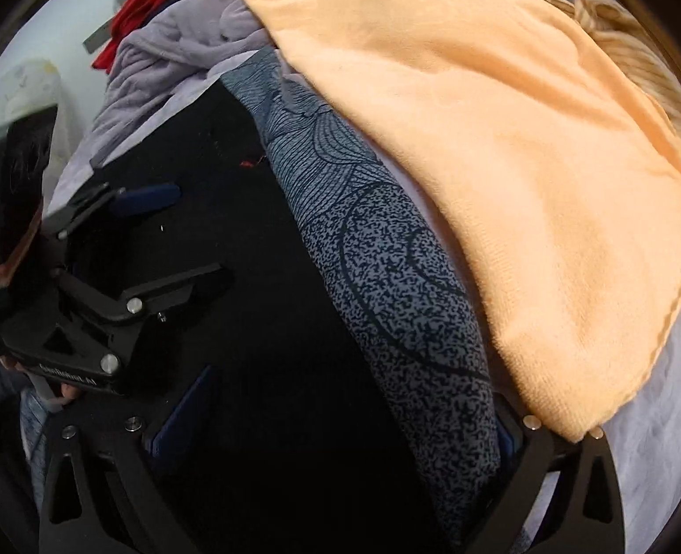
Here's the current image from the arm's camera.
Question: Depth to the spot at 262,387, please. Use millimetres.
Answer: It's about 94 mm away.

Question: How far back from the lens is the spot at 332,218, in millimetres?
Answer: Roughly 104 mm from the viewpoint.

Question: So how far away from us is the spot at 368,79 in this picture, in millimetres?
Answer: The depth is 160 mm.

